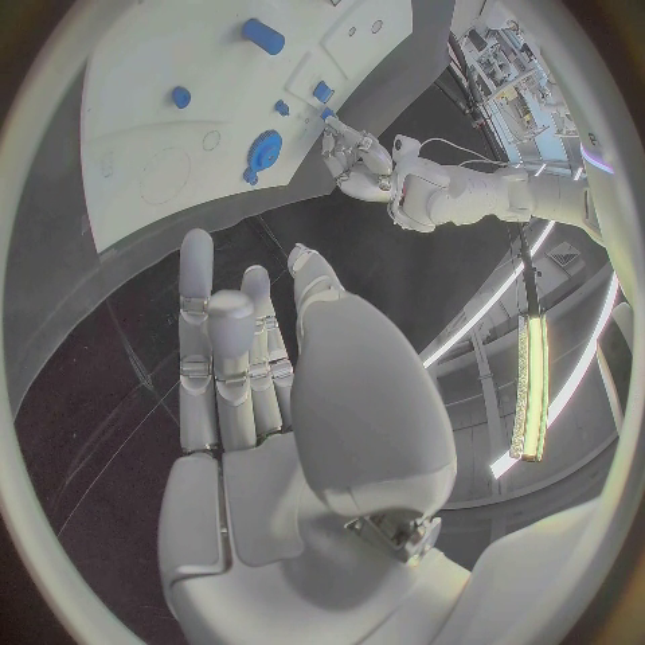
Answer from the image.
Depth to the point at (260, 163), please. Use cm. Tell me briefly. Roughly 23.6 cm from the viewpoint.
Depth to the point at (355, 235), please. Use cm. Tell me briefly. Roughly 101.1 cm from the viewpoint.
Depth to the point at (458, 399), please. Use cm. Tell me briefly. Roughly 209.5 cm from the viewpoint.
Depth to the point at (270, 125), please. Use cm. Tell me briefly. Roughly 20.3 cm from the viewpoint.
